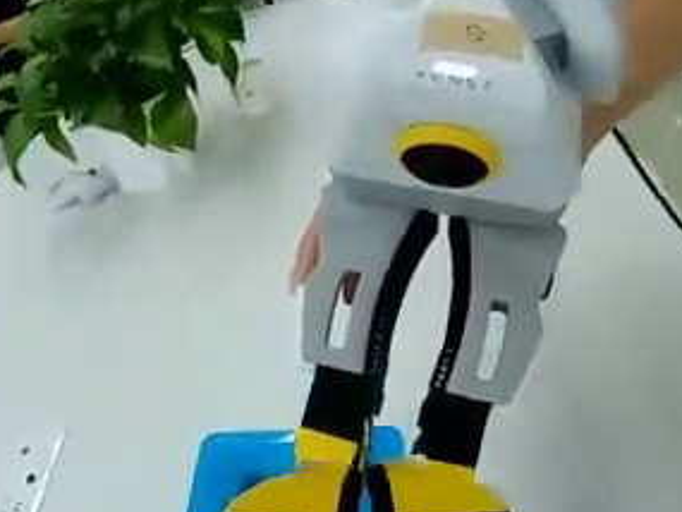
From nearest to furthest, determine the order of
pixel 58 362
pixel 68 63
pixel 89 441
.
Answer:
1. pixel 89 441
2. pixel 58 362
3. pixel 68 63

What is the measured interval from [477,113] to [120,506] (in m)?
0.35

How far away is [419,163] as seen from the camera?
128mm

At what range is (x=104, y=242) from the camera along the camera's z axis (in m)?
0.60

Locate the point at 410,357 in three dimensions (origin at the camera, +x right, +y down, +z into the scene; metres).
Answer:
(0.052, 0.076, 0.371)

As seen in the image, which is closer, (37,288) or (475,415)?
(475,415)

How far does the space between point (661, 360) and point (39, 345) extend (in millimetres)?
581

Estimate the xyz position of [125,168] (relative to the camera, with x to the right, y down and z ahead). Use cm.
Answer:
(-30.6, -12.1, 66.2)

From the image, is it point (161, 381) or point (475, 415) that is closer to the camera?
point (475, 415)

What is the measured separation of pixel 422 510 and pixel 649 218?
0.44 m

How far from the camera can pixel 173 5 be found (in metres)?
0.53

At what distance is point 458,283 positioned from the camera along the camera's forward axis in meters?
0.17

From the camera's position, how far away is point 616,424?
0.929 ft

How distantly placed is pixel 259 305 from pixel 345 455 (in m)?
0.31

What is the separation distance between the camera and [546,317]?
0.37 meters

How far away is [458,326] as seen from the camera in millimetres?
162

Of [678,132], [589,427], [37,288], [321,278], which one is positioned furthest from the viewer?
[678,132]

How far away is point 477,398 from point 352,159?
8.3 cm

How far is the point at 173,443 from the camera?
13.83 inches

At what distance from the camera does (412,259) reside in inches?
7.02

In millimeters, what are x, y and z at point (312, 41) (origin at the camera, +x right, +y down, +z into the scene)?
(-70, -499, 1102)

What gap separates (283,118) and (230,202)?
8.89 inches

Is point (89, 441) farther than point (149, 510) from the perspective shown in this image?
Yes
